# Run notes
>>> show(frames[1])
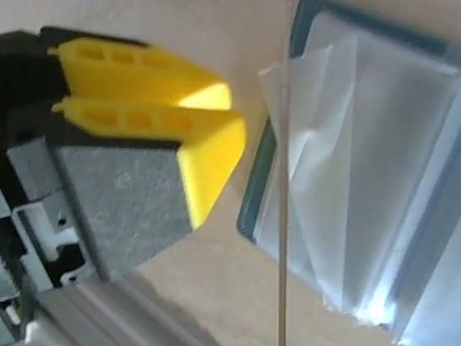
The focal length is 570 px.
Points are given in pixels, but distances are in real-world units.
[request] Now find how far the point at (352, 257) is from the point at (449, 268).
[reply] About 1.4 inches.
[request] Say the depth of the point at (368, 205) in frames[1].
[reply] About 7.4 inches.
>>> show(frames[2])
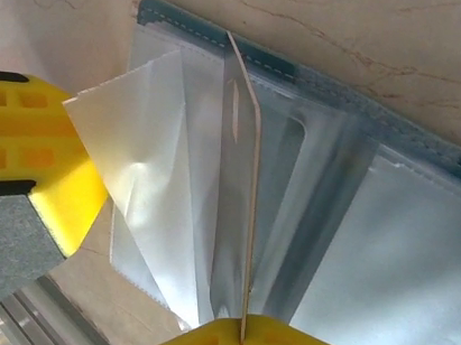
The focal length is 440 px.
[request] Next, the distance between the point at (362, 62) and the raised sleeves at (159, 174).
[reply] Around 2.6 inches.
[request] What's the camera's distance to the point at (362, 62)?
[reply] Looks like 3.9 inches.
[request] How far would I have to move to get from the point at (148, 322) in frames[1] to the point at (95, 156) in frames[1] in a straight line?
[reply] About 6.9 inches, straight-line.
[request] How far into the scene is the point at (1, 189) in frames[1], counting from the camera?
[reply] Close to 6.2 inches.
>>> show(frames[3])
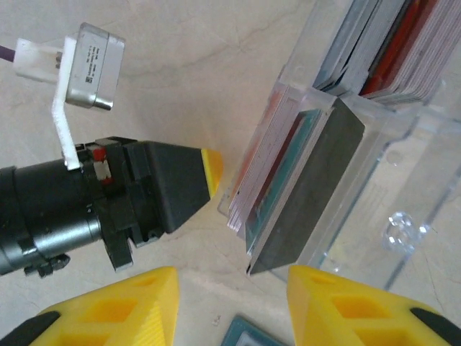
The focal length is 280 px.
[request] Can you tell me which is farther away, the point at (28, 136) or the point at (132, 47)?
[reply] The point at (28, 136), by depth.
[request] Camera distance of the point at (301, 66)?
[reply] Around 8.4 inches.
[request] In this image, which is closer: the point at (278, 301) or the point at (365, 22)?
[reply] The nearer one is the point at (365, 22).
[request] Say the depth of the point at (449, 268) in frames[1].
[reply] I'd say 6.9 inches.
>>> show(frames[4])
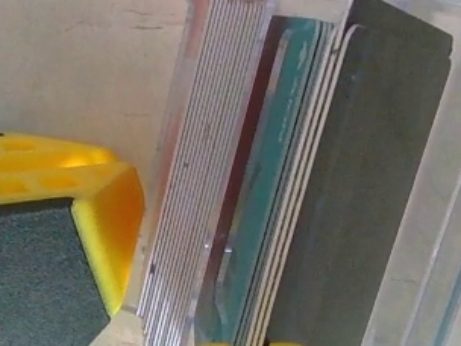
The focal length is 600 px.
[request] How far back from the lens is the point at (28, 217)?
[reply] It's roughly 5.2 inches from the lens.
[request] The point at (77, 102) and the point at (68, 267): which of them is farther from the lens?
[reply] The point at (77, 102) is deeper.
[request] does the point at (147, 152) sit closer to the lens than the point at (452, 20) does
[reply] No
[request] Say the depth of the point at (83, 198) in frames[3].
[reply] Roughly 6.3 inches.
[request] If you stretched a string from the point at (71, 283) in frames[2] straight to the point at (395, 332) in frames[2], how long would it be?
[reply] Estimated: 7.2 inches.
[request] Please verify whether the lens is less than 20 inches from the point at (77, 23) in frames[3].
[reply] Yes
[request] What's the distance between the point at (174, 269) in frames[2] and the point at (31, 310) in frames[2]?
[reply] Somewhere around 7.4 inches.
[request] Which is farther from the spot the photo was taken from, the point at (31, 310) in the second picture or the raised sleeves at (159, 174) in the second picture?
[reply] I'd go with the point at (31, 310) in the second picture.
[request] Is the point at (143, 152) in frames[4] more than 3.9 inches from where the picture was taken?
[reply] Yes
